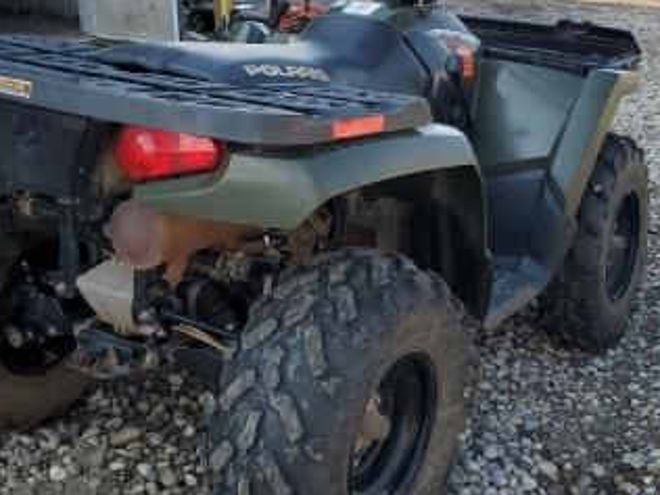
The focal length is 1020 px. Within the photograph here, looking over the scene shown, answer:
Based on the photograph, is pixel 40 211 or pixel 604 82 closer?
pixel 40 211

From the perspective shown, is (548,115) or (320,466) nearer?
(320,466)

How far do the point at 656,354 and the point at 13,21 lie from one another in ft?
30.1

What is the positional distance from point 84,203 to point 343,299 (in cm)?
58

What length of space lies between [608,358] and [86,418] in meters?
1.81

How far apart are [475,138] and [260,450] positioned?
1.60 meters

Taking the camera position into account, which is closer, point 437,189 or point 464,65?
point 437,189

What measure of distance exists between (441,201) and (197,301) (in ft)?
2.21

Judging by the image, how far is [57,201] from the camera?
7.51ft

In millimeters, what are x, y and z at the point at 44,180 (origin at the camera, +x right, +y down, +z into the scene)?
(-606, -142, 2154)

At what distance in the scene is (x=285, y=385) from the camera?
2.05 m

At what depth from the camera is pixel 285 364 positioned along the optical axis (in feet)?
6.79

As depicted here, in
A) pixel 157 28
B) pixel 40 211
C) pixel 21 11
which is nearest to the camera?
pixel 40 211

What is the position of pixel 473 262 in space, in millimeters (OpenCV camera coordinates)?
(385, 39, 2756)

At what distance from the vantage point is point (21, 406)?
9.52 ft

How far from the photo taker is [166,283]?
2.30 m

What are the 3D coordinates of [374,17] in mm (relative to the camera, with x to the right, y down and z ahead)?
(127, -650, 2876)

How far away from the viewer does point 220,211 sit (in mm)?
1913

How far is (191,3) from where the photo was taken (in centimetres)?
960

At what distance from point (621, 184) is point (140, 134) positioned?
6.84 ft

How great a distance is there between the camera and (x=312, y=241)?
8.32ft

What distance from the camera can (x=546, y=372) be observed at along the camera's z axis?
350 centimetres

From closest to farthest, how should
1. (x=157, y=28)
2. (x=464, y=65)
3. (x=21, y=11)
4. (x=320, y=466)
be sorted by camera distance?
(x=320, y=466) < (x=464, y=65) < (x=157, y=28) < (x=21, y=11)
